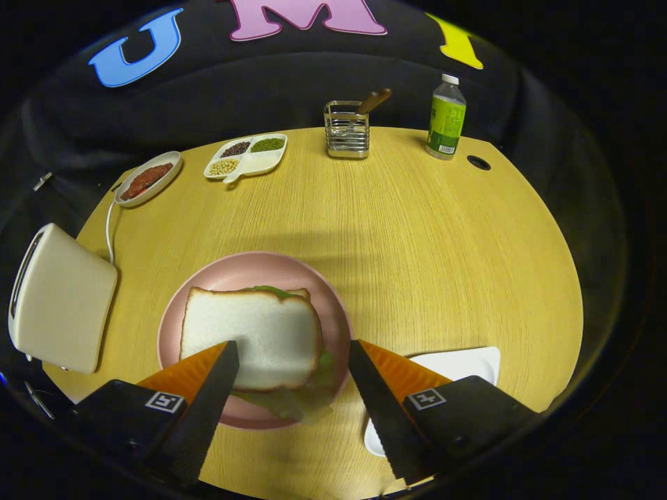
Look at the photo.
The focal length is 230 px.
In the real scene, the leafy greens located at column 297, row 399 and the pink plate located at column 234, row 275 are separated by 158 mm, point to point.
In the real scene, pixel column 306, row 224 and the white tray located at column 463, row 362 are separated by 260 mm, point to point.
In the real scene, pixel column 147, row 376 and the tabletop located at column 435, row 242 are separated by 399 mm, point to point.
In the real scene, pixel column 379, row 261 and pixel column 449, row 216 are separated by 134 mm, point to point.
